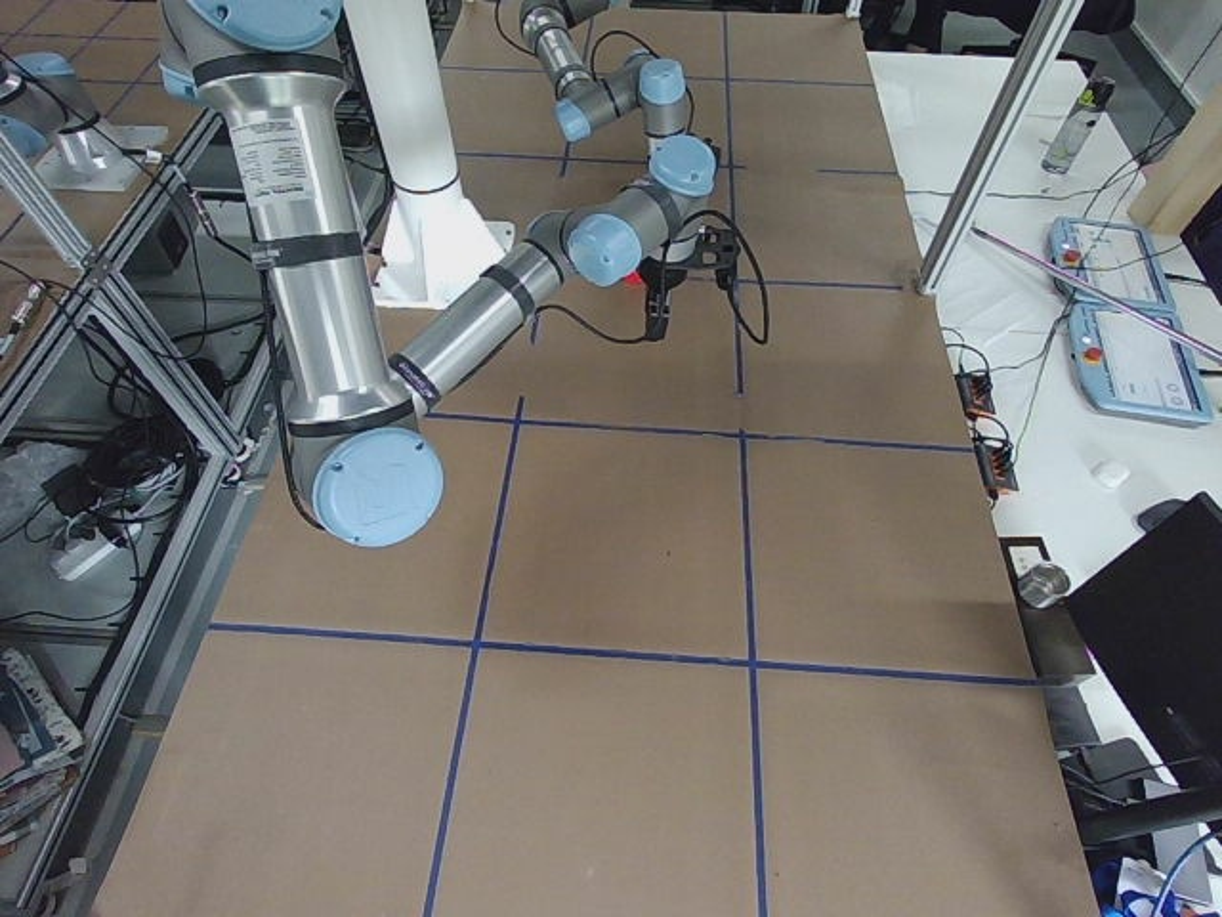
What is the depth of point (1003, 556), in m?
1.11
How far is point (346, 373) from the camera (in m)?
0.64
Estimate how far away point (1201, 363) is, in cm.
144.4
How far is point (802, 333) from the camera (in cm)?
138.3
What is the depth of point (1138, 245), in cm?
172.2
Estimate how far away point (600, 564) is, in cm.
109.3
